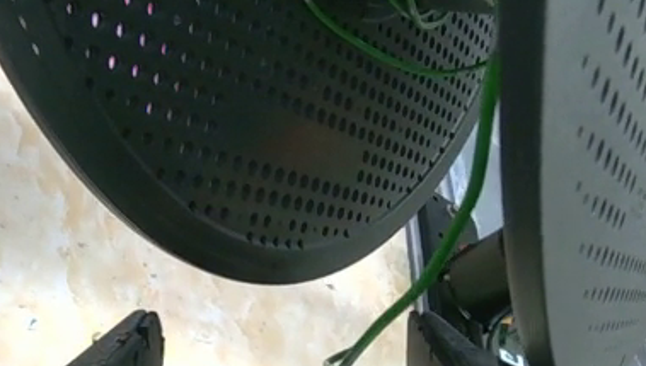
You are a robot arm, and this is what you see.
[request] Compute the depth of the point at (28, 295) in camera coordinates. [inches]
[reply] Approximately 12.9 inches.
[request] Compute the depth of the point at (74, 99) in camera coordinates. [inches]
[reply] Approximately 3.8 inches.
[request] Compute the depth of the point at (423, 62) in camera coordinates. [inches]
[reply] Approximately 7.0 inches.
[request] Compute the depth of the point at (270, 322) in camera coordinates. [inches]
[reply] Approximately 17.0 inches.
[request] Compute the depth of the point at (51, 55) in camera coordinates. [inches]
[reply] Approximately 3.6 inches.
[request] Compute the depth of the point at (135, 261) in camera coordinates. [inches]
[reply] Approximately 15.1 inches.
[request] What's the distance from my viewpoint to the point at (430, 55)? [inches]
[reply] About 7.0 inches.
